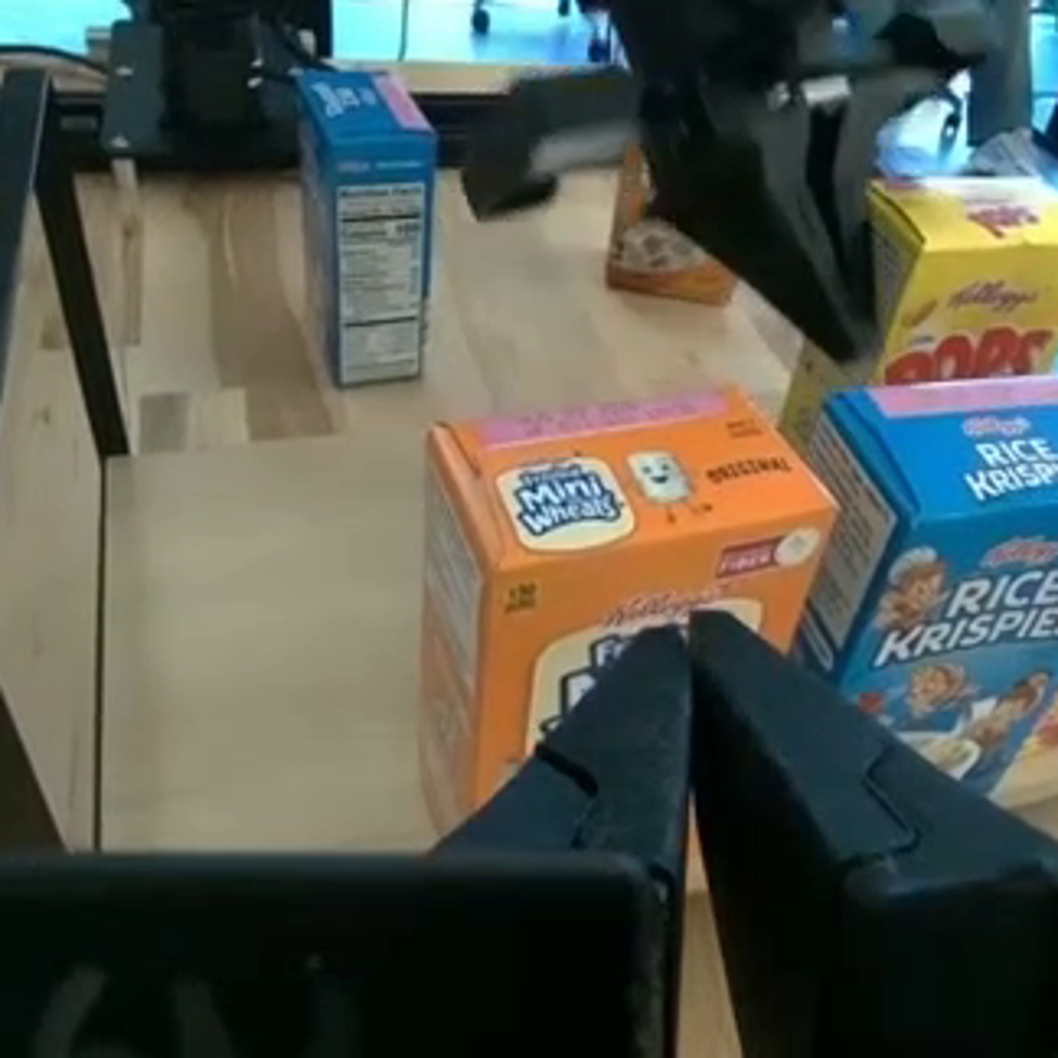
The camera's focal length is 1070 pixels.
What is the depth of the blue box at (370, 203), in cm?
46.9
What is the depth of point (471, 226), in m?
0.625
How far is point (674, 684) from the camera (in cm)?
8.7
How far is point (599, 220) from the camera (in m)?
0.653
